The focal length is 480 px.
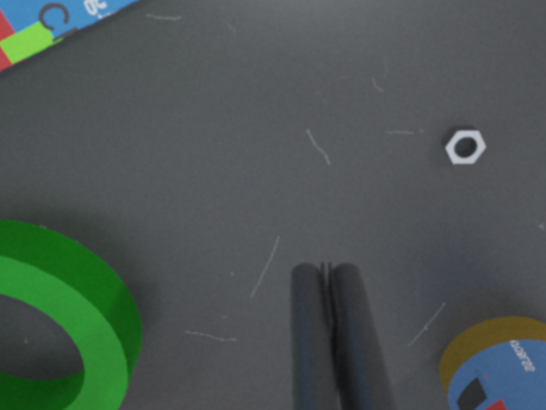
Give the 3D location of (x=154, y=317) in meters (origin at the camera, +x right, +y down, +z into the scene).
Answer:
(-0.056, 0.053, 0.229)

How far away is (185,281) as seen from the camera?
21.8 cm

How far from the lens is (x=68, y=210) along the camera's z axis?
20.2 centimetres

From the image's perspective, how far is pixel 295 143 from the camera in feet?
0.61

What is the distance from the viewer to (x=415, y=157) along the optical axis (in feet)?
0.61

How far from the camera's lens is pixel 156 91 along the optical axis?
0.18m

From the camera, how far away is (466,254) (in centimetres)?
20.8

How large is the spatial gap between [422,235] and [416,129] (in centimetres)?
4.8

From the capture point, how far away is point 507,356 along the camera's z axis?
204 millimetres

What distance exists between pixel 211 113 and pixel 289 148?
1.28 inches

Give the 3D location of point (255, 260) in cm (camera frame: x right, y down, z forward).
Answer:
(-0.7, 2.4, 21.2)

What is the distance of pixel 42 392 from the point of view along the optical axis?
242 mm

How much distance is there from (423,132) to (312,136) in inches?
1.67

